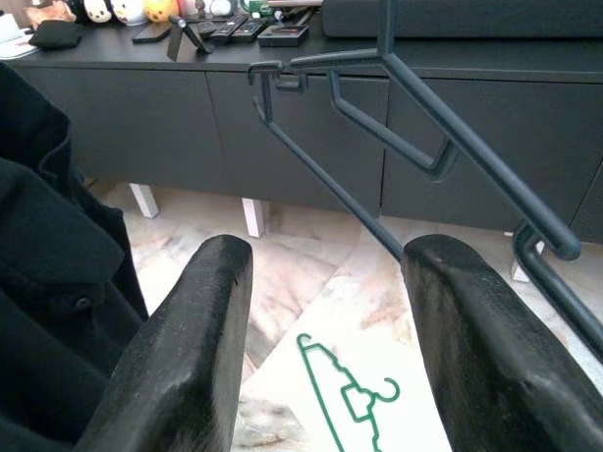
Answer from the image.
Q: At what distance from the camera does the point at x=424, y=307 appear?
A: 8.9 cm
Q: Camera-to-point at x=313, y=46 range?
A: 81.0 cm
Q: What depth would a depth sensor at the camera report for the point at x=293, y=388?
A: 82.8 cm
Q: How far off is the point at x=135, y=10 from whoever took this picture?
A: 106.1 cm
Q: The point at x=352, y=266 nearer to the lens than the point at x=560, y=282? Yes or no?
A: No
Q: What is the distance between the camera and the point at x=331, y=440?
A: 74.6 cm
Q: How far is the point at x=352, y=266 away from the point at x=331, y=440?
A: 44.0 cm
